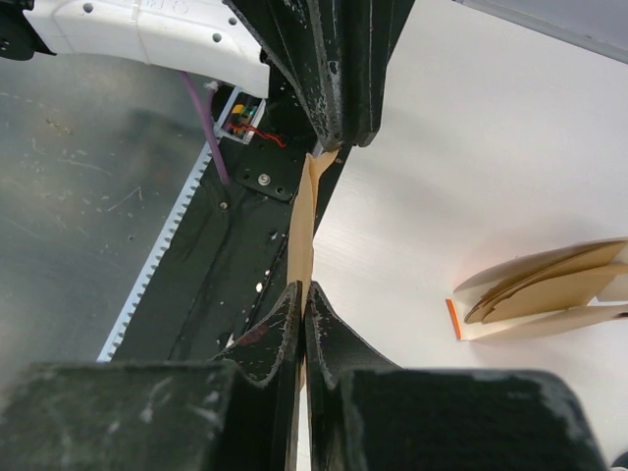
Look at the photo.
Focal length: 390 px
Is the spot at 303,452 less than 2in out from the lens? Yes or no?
No.
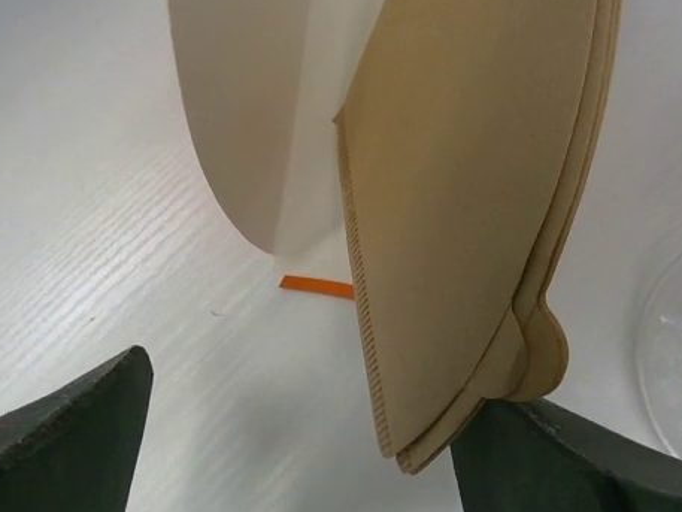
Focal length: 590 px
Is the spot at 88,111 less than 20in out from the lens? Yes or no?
Yes.
